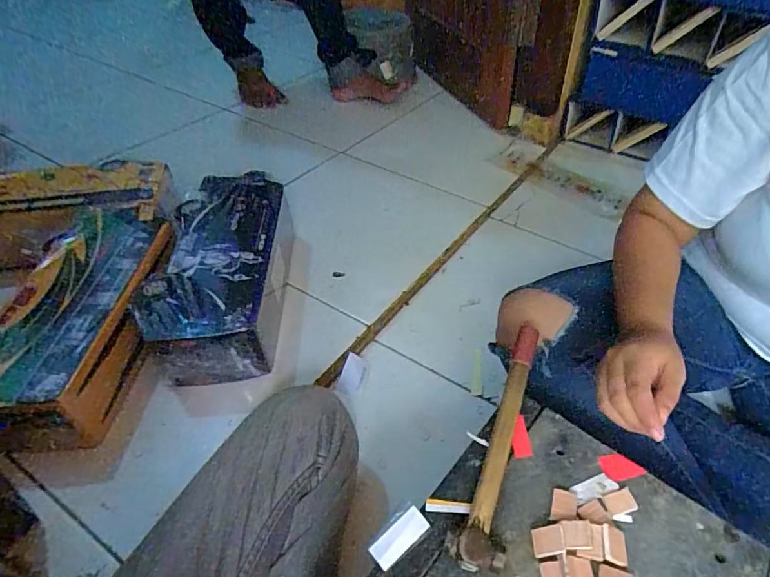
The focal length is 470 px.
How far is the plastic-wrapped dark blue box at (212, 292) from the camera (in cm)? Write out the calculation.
Opposite edges: (209, 175), (209, 385)
Real span across the line of sight ~ 33.1 cm
Span in pixels = 385 - 175 = 210 px
Depth = focal length * real span / span in pixels = 470 * 33.1 / 210 = 74.1 cm
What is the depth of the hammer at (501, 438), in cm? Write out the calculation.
Opposite edges: (519, 329), (474, 572)
Real span across the line of sight ~ 22.5 cm
Span in pixels = sqrt((519 - 474)**2 + (572 - 329)**2) = 247 px
Depth = focal length * real span / span in pixels = 470 * 22.5 / 247 = 42.8 cm
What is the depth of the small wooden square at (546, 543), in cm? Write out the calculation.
Opposite edges: (532, 544), (564, 539)
Real span across the line of sight ~ 2.5 cm
Span in pixels = sqrt((564 - 532)**2 + (544 - 539)**2) = 32 px
Depth = focal length * real span / span in pixels = 470 * 2.5 / 32 = 36.7 cm
